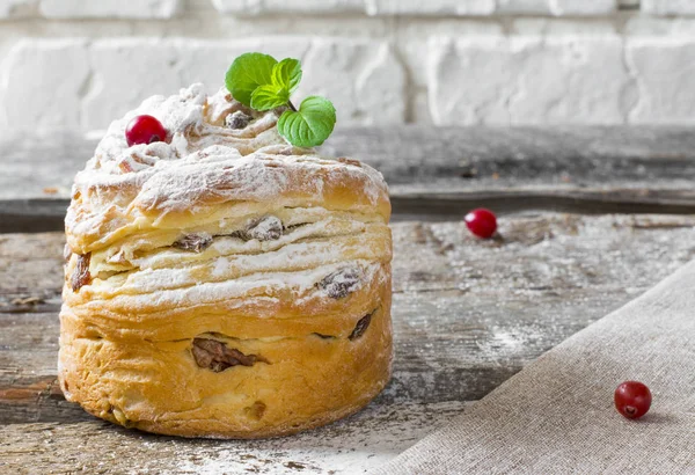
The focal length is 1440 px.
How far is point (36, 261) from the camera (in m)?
0.587
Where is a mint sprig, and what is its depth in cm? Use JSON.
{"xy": [277, 93], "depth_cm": 44.5}
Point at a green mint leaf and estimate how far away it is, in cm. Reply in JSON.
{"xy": [308, 122], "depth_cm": 43.4}
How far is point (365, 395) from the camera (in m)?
0.441
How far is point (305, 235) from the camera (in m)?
0.419
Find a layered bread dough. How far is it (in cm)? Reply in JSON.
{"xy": [225, 279], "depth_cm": 41.0}
